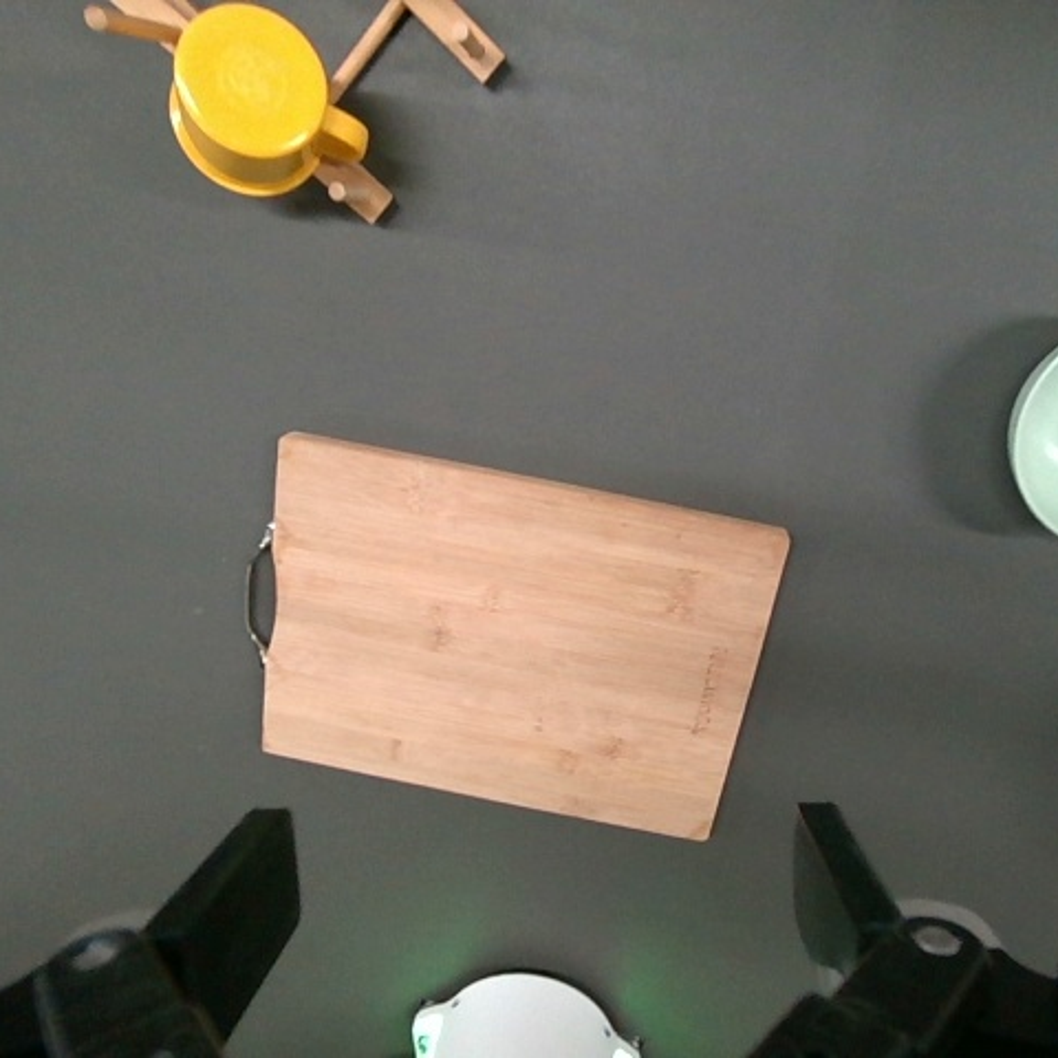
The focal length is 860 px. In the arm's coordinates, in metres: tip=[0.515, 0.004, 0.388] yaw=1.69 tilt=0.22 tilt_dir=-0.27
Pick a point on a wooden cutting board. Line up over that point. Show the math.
Wooden cutting board: at (499, 638)
Spot straight below the gripper: (637, 455)
Error right in the picture ≈ -0.094 m
Error up in the picture ≈ -0.123 m
Picture right, in the arm's axes = (cos(yaw), sin(yaw)) = (cos(1.69), sin(1.69)) = (-0.119, 0.993)
Picture up, in the arm's axes = (-sin(yaw), cos(yaw)) = (-0.993, -0.119)
Move = error right * picture right + error up * picture up = -0.094 * (-0.119, 0.993) + (-0.123) * (-0.993, -0.119) = (0.133, -0.079) m
Goal = tip + move = (0.515, 0.004) + (0.133, -0.079) = (0.648, -0.075) m
Length of the move = sqrt(0.133^2 + (-0.079)^2) = 0.155 m
Lined up before moving (within 0.02 m)? 0.155 >= 0.02, so no
